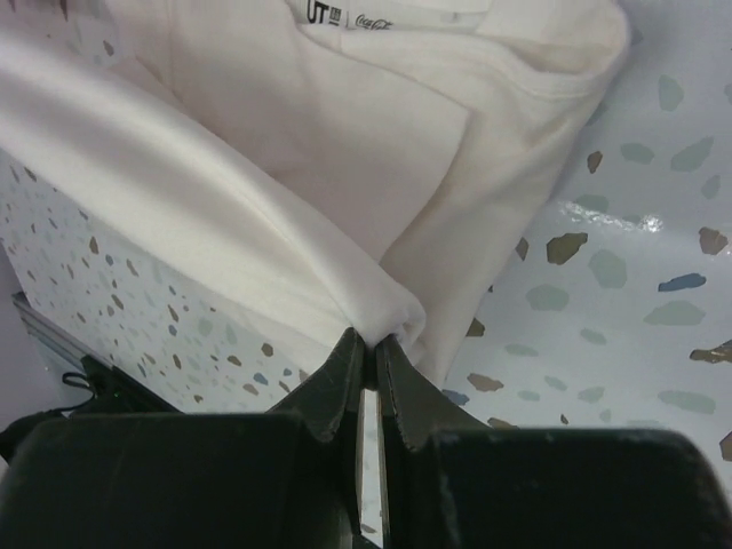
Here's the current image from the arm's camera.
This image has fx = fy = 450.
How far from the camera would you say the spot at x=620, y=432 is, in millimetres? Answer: 33 millimetres
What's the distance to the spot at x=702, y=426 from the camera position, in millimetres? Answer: 198 millimetres
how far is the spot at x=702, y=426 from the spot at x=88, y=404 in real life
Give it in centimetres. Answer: 63.3 centimetres
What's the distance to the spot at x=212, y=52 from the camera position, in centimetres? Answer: 25.5 centimetres
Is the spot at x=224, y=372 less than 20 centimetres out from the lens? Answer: No
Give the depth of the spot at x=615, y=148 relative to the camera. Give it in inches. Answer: 6.7 inches
